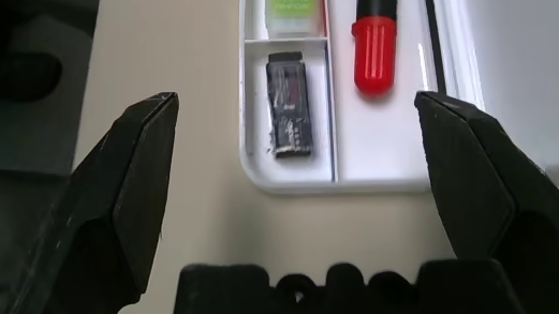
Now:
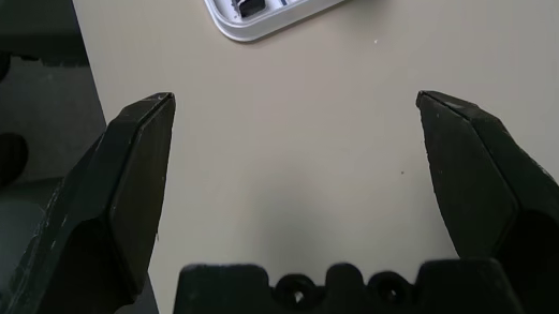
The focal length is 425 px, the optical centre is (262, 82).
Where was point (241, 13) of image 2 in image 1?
[277, 157]
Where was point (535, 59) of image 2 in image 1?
out of view
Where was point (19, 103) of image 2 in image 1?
[75, 29]
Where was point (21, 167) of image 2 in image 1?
[55, 92]
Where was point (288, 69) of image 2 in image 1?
[304, 255]
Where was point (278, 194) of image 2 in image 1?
out of view
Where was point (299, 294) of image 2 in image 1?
on the gripper
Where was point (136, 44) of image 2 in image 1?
hidden
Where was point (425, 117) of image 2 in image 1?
on the gripper
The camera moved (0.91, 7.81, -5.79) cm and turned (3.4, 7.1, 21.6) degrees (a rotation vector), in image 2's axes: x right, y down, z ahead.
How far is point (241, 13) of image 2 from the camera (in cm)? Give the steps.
In image 1: (277, 157)
Lens distortion: small
With the camera's turn undone = (277, 157) rotated by (-3.4, -7.1, -21.6) degrees = (257, 182)
Parallax in y = 182 - 13 = 169 px
Pixels from centre = 182 - 82 = 100 px
Depth = (focal length * move down - pixels from centre * move ahead) / parallax = (425 * 7.81 - 100 * (-5.79)) / 169 = (3319.25 - (-579)) / 169 = 3898.25 / 169 = 23.1 cm
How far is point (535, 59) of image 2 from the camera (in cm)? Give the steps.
In image 1: out of view, so can't triangulate
Depth by eye ~ 21.4 cm
